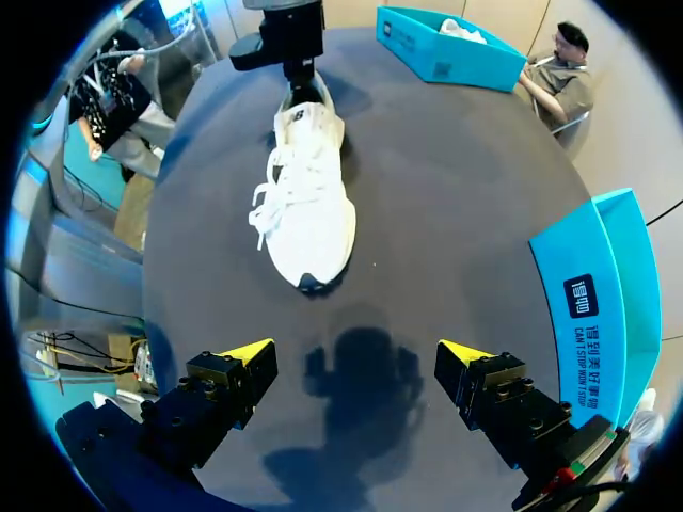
* **far object pixel (437, 233) vs the shoe near (311, 204):** Pixel (437, 233).
* **pixel (416, 82) distance from lens:** 14.7 inches.
* **pixel (232, 287) distance from lens:** 10.3 inches.
* **pixel (295, 308) distance from lens:** 10.1 inches.
* **pixel (306, 349) depth:** 9.6 inches.
